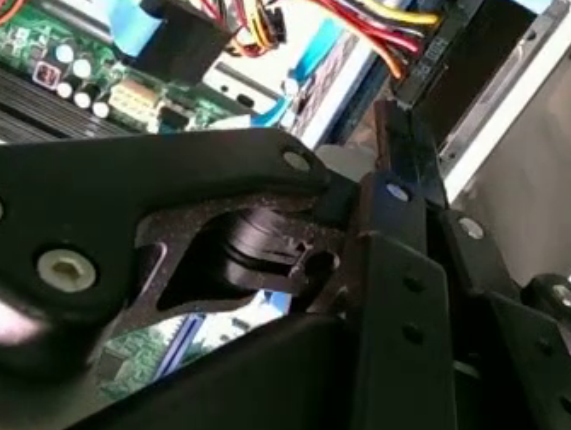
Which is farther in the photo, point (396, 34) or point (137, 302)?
point (396, 34)

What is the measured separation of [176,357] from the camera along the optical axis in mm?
404

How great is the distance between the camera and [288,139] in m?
0.120

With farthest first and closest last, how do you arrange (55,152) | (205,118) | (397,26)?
(205,118), (397,26), (55,152)

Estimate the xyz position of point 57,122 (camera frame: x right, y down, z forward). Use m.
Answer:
(-0.108, -0.045, 0.330)

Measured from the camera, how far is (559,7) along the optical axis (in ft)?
0.499

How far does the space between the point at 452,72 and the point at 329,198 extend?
0.063 m

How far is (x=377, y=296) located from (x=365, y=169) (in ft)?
0.166

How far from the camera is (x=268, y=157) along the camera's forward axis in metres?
0.111

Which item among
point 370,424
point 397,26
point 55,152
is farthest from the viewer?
point 397,26

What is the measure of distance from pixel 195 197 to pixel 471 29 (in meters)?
0.093

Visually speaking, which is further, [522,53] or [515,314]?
[522,53]

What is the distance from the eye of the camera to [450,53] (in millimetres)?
155

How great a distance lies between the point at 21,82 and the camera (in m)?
0.321

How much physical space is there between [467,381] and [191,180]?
1.88 inches

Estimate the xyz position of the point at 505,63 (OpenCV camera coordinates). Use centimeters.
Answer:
(5.4, -3.7, 16.0)

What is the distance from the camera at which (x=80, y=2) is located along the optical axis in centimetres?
31.4

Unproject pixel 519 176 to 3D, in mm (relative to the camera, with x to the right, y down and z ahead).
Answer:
(103, -17, 288)

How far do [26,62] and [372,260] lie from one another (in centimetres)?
27.5

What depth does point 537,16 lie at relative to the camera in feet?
0.504

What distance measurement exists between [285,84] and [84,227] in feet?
0.597

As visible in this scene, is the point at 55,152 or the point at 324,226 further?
the point at 324,226

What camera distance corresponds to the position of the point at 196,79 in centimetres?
12.4
